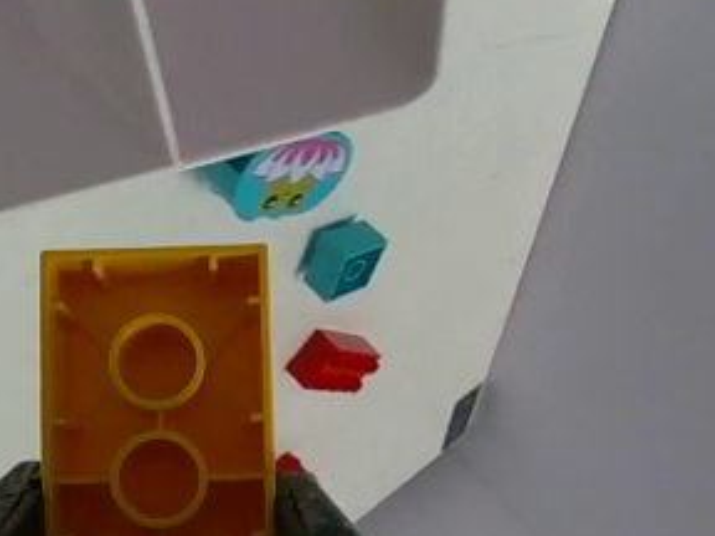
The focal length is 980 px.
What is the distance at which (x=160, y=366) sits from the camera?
0.133 m

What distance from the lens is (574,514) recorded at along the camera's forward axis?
91.5 centimetres

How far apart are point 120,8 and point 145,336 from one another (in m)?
0.058

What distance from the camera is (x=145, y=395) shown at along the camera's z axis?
132 mm

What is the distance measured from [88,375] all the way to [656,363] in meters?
0.623

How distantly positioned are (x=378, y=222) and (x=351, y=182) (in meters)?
0.054

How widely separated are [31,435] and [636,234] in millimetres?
401

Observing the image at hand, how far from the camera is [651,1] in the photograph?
544mm

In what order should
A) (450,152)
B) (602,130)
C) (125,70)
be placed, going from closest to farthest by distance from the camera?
(125,70)
(450,152)
(602,130)

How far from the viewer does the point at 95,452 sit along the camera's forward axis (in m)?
0.129

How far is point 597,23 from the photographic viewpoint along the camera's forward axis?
0.558m

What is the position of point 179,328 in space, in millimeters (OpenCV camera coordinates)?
(-24, 8, 131)

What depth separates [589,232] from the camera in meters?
0.681

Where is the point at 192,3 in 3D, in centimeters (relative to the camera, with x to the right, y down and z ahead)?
(-3.5, -5.5, 20.7)

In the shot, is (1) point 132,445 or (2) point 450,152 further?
(2) point 450,152

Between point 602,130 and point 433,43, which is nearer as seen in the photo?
point 433,43

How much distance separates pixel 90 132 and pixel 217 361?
7.5 centimetres

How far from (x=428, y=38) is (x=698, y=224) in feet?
1.497

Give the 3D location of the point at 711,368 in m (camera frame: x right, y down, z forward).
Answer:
(0.224, 0.067, 0.664)

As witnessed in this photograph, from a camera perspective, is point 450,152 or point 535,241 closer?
point 450,152

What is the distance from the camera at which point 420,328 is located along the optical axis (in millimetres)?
691

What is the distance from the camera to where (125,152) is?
18.6 cm

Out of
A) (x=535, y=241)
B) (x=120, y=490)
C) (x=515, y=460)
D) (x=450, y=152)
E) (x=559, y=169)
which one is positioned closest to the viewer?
(x=120, y=490)
